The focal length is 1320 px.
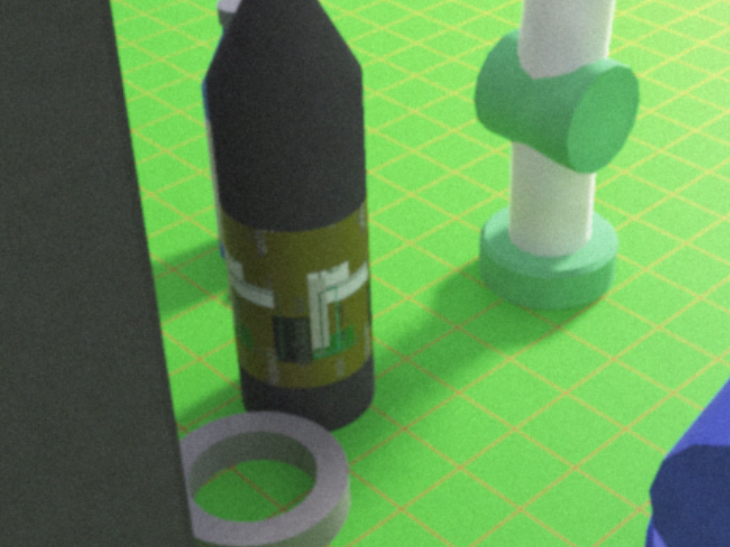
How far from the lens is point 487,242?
0.947 meters

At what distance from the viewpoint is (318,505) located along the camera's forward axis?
75.3 cm

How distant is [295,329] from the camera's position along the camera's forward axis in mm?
787

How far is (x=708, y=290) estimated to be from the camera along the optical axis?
3.112ft

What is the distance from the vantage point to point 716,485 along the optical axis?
0.623 m

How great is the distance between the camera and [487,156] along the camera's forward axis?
1.115 meters

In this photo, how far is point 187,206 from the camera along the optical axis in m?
1.065

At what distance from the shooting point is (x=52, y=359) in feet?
1.294
